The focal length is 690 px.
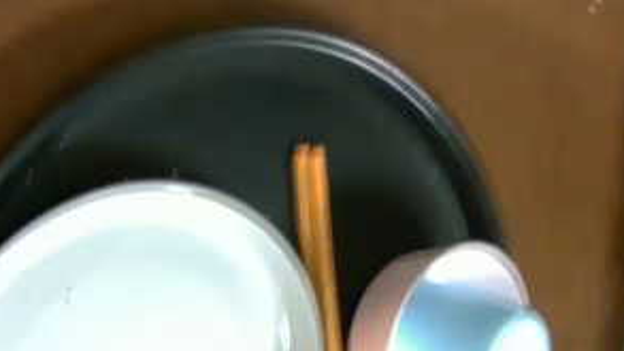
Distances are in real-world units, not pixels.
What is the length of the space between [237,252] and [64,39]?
0.407 ft

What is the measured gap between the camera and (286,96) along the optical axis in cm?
36.2

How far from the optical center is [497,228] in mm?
447

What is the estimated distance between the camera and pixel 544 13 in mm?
513

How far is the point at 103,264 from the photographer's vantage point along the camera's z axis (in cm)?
30.1

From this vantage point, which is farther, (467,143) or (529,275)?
(529,275)

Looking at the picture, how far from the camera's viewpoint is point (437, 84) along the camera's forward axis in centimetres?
44.4

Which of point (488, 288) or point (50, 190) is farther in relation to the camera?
point (488, 288)

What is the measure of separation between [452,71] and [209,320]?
0.230 metres

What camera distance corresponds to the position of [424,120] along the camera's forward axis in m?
0.403

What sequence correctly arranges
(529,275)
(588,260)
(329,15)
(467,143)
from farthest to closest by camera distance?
1. (588,260)
2. (529,275)
3. (467,143)
4. (329,15)

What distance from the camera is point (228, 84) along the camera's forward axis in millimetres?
341

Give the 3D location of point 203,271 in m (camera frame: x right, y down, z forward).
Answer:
(-0.051, 0.046, 0.330)

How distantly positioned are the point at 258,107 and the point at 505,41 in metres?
0.219

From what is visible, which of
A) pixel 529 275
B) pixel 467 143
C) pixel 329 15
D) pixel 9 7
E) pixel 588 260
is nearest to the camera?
pixel 9 7

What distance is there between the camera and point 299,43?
1.139 ft

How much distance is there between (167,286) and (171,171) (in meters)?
0.053

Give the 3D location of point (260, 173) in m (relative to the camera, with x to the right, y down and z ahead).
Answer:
(-0.026, -0.001, 0.355)

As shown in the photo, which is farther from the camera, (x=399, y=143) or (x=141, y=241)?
(x=399, y=143)

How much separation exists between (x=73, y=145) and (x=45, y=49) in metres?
0.042

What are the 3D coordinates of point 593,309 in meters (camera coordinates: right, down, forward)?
(0.235, 0.112, 0.567)

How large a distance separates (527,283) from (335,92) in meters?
0.233

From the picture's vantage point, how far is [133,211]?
30.4 cm
